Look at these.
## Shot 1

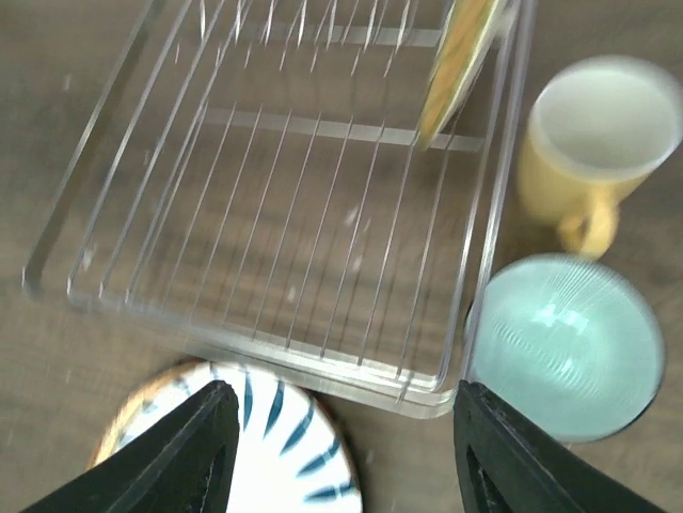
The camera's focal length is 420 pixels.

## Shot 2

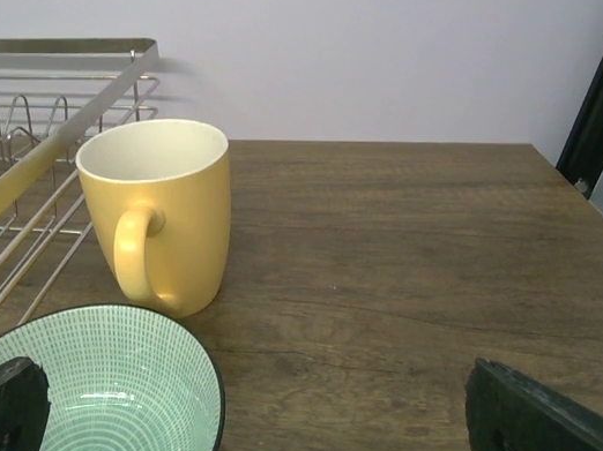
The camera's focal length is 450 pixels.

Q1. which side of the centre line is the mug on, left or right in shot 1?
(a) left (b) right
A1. b

